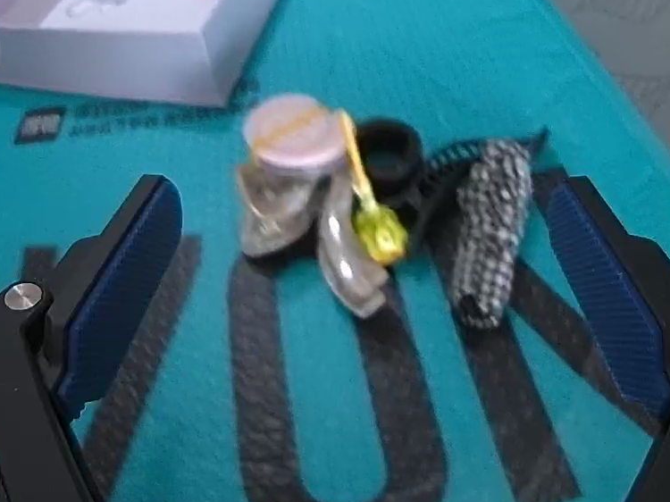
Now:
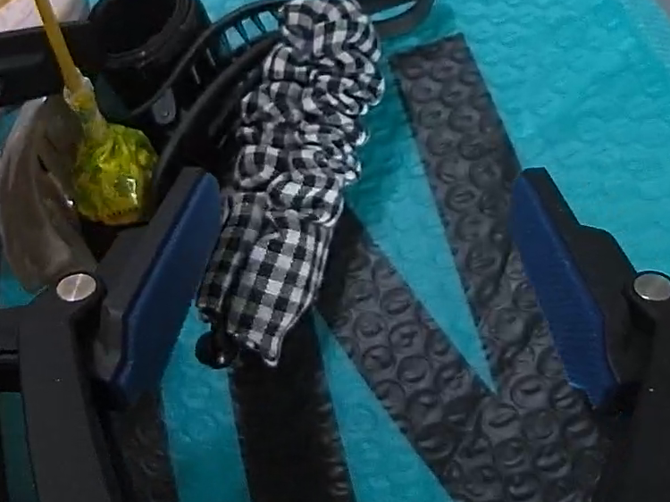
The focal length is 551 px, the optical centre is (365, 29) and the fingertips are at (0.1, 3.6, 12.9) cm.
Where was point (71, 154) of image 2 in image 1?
[352, 220]
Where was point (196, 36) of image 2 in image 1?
[422, 159]
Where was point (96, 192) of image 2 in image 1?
[372, 244]
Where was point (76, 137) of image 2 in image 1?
[355, 210]
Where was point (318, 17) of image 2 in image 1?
[503, 150]
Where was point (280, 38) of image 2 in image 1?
[477, 161]
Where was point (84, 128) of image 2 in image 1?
[363, 206]
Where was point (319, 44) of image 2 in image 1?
[505, 165]
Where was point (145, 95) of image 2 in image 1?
[391, 192]
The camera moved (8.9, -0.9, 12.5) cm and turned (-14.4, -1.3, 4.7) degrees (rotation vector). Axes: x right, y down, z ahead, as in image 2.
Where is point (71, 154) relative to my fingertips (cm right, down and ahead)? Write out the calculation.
In image 1: (352, 220)
Lens distortion: too large to triangulate
Depth by eye ≈ 13.4 cm
Right of the camera ≈ -8.1 cm
Down from the camera ≈ 3.4 cm
From the fingertips = (right, down, depth) - fingertips = (-8.1, 3.4, 13.4) - (0.1, 3.6, 12.9) = (-8.2, -0.2, 0.5) cm
Would closing now pinch that exact spot? no
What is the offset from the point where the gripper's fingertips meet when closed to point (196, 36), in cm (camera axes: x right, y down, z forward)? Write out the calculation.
In image 1: (422, 159)
Lens distortion: small
Without the rotation = (422, 159) rotated by (14.4, 1.3, -4.7) degrees = (438, 13)
Disparity in x = 438 - 196 = 242 px
Pixels from centre = 438 - 365 = 73 px
Depth = (focal length × move right - pixels from centre × move ahead) / disparity = (551 × 8.9 - 73 × 12.5) / 242 = (4903.9 - 912.5) / 242 = 3991.4 / 242 = 16.5 cm
Right of the camera = (x - centre x) × depth / focal length = (196 - 365) × 16.5 / 551 = -5.1 cm
Down from the camera = (y - centre y) × depth / focal length = (36 - 29) × 16.5 / 551 = 0.2 cm
From the fingertips = (right, down, depth) - fingertips = (-5.1, 0.2, 16.5) - (0.1, 3.6, 12.9) = (-5.2, -3.4, 3.6) cm
Would closing now pinch that exact spot? no
